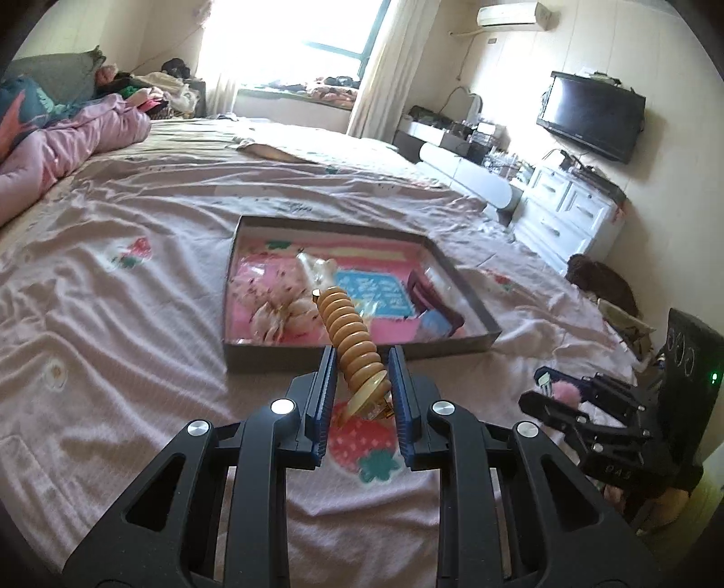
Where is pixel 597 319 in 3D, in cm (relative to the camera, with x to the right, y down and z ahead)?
(54.8, 7.2, 47.1)

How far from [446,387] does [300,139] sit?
120.2 cm

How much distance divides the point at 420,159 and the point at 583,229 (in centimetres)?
164.8

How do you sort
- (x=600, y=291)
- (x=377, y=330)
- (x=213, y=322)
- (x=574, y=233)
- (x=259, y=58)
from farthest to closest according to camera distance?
1. (x=259, y=58)
2. (x=574, y=233)
3. (x=600, y=291)
4. (x=377, y=330)
5. (x=213, y=322)

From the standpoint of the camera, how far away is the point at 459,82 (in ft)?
7.386

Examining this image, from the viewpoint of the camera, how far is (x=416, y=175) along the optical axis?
3.546 ft

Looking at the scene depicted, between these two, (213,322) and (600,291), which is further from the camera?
(600,291)

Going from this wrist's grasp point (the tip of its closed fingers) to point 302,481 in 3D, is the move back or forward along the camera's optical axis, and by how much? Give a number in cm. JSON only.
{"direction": "forward", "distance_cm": 2.1}

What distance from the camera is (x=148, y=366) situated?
0.569 ft

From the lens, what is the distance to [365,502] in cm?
14.7

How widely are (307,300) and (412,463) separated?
208mm

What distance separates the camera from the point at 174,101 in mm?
1390

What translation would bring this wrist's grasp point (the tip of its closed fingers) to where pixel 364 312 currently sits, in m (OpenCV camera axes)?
(0.004, -0.009, 0.170)

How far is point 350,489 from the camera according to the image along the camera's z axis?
0.155 m

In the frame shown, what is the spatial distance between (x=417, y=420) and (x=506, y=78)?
9.079ft

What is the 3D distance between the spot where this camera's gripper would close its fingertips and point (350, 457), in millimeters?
101

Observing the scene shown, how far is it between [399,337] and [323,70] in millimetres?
3258

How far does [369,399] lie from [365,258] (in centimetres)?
32.5

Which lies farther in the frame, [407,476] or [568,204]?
[568,204]

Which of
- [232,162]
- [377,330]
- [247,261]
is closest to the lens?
[377,330]

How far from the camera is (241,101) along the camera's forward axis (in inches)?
82.18

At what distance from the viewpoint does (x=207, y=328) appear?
235 mm

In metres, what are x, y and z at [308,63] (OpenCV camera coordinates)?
(-0.574, -2.447, 2.266)

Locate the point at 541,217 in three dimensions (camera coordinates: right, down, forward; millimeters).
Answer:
(999, -391, 1278)

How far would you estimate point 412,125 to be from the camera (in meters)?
2.379

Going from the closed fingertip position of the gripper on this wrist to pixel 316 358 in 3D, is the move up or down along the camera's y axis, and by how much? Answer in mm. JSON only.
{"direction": "down", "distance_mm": 23}

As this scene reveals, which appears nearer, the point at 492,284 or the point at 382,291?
the point at 382,291
